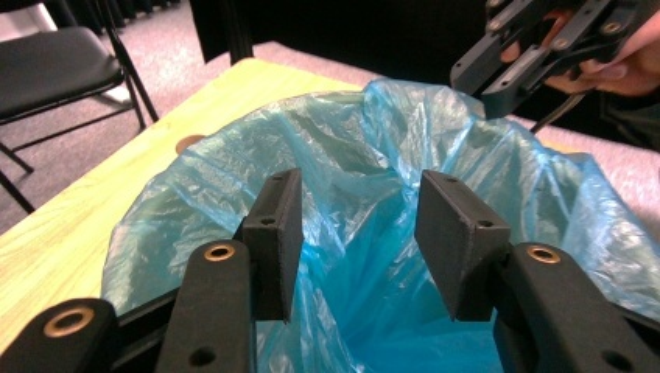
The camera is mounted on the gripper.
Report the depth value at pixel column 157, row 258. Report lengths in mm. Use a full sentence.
Pixel column 157, row 258 lies at roughly 128 mm from the camera.

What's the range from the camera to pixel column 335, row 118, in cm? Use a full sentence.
Pixel column 335, row 118 lies at roughly 19.5 cm from the camera.

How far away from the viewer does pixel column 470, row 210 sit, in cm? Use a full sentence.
Pixel column 470, row 210 sits 7.2 cm from the camera.

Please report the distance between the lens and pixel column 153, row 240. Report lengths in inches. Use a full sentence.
The camera is separated from pixel column 153, row 240 by 5.3 in.

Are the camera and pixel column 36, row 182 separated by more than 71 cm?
yes

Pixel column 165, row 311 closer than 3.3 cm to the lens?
no

